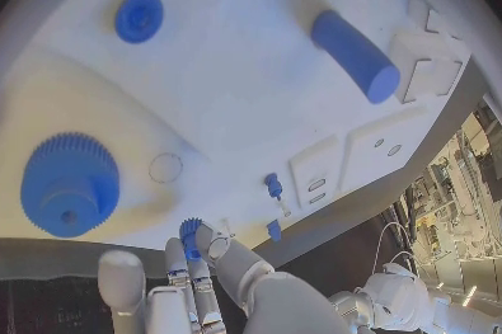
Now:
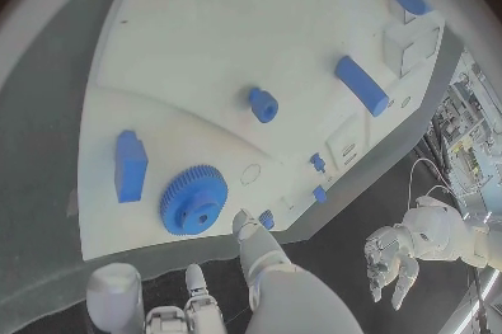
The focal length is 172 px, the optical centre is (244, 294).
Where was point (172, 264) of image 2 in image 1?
[69, 269]
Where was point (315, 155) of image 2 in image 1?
[272, 175]
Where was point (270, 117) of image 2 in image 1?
[148, 30]
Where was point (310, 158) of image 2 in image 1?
[265, 177]
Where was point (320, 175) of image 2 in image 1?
[277, 206]
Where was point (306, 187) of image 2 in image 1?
[257, 216]
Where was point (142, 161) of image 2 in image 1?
moved
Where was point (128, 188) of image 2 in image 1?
moved
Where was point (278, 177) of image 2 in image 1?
[215, 188]
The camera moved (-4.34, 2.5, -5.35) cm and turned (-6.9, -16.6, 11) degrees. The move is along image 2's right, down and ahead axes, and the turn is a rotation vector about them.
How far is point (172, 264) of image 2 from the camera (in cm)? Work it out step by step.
Match in image 1: (69, 269)
Lens distortion: too large to triangulate
Depth ≈ 22.8 cm
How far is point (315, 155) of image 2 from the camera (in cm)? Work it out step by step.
Match in image 1: (272, 175)
Lens distortion: too large to triangulate
Depth ≈ 17.9 cm
